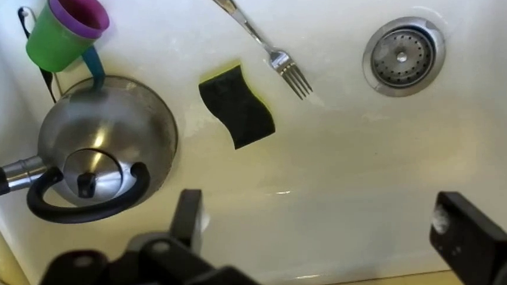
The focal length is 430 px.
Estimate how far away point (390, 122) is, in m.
0.643
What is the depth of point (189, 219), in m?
0.133
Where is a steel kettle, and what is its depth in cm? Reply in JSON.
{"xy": [108, 130], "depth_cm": 55.3}
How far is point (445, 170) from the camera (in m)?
0.669
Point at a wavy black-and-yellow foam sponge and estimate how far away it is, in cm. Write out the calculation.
Location: (233, 104)
Edge pixels: (215, 74), (257, 139)
Apparent size = sqrt((257 - 215)^2 + (139 - 74)^2) = 77 px
Actual size ≈ 11.6 cm
Depth = focal length * actual size / apparent size = 430 * 11.6 / 77 = 64.8 cm
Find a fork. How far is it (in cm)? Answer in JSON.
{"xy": [285, 67], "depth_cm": 60.9}
